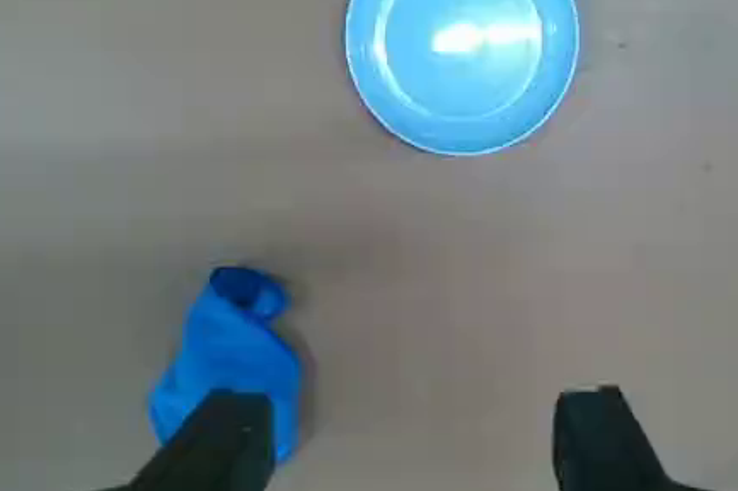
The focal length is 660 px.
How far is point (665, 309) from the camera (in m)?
0.629
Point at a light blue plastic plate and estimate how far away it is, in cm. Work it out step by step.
Location: (461, 17)
Opposite edges: (346, 36), (578, 36)
Apparent span = 578 - 346 = 232 px
Physical span ~ 19.8 cm
Depth = focal length * physical span / apparent span = 660 * 19.8 / 232 = 56.3 cm
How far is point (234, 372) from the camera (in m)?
0.585
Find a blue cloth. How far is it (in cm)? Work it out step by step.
Location: (229, 350)
Opposite edges: (179, 351), (300, 370)
Apparent span = sqrt((300 - 179)**2 + (370 - 351)**2) = 122 px
Physical span ~ 10.8 cm
Depth = focal length * physical span / apparent span = 660 * 10.8 / 122 = 58.4 cm
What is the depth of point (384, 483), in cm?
65.5
